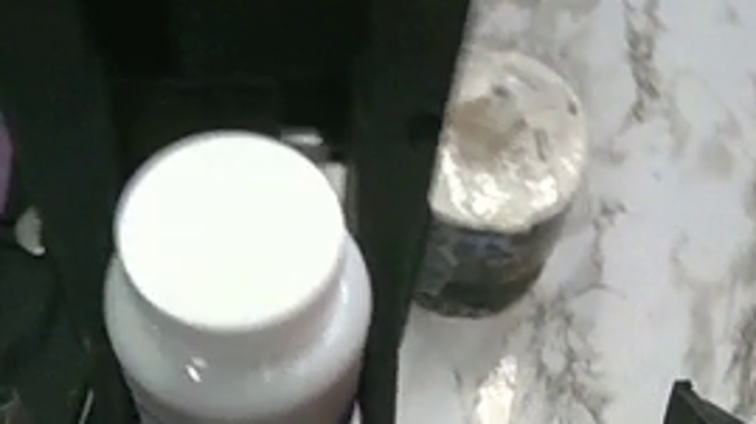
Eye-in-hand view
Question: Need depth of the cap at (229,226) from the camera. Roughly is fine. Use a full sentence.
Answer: Along the camera's viewing axis, the cap at (229,226) is 19 centimeters out.

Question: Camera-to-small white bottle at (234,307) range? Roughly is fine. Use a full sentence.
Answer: From the lens, the small white bottle at (234,307) is about 18 centimeters away.

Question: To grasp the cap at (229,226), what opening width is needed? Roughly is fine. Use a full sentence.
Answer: The breadth of the cap at (229,226) is about 4 centimeters.

